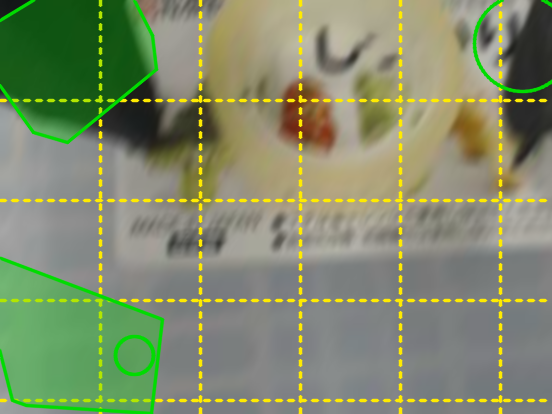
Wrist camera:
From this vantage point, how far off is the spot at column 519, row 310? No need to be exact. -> It's roughly 16 centimeters from the lens.
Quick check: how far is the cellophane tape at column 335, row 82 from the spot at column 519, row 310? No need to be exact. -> Estimated: 5 centimeters.
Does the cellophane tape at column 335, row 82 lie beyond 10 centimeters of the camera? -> yes
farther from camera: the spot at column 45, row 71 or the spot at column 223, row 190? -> The spot at column 223, row 190 is deeper.
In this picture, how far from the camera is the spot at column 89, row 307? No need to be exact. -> It's 17 centimeters away.
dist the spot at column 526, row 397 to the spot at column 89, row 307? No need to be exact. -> 7 centimeters or so.
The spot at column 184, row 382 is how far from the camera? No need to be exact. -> The spot at column 184, row 382 sits about 16 centimeters away.
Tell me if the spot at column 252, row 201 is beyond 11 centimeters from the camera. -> yes
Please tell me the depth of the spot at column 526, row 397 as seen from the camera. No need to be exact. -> About 16 centimeters from the camera.
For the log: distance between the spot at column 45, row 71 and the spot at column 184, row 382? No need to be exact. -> That's roughly 6 centimeters.
